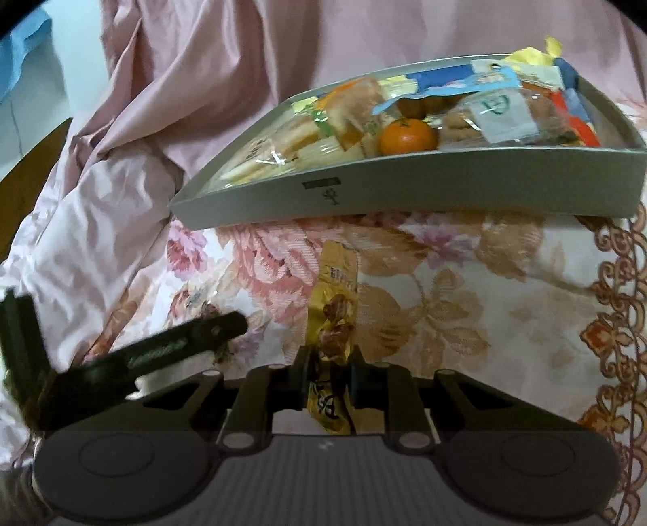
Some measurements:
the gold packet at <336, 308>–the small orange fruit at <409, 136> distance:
108 millimeters
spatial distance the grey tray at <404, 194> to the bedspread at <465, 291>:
75 millimeters
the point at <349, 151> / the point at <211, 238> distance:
219 millimeters
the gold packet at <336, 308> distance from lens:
126 millimeters
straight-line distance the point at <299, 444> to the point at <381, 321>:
143 millimeters
